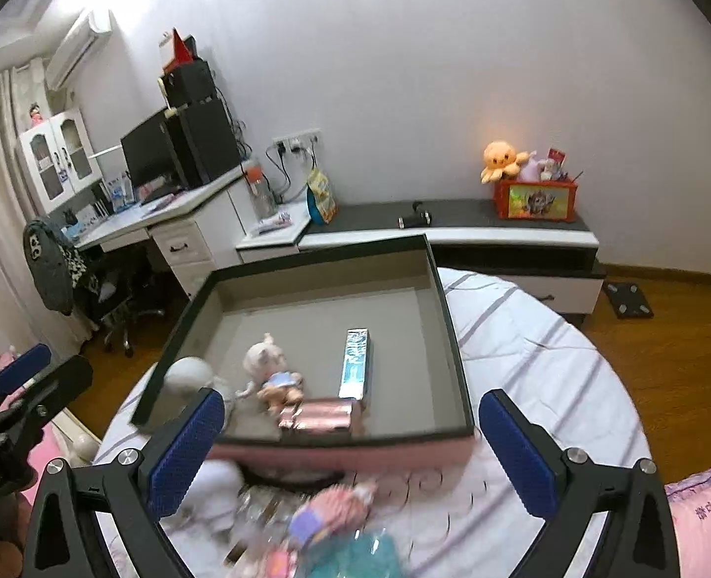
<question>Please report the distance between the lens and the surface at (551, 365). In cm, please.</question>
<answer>~22.7 cm</answer>
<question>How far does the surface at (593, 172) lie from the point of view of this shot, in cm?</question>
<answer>~98.8 cm</answer>
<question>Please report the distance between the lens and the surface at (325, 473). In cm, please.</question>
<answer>~19.7 cm</answer>
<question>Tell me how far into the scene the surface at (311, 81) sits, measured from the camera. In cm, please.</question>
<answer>~109.8 cm</answer>
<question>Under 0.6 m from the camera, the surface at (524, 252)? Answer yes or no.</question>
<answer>no</answer>
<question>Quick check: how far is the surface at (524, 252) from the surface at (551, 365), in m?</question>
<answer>~0.890 m</answer>
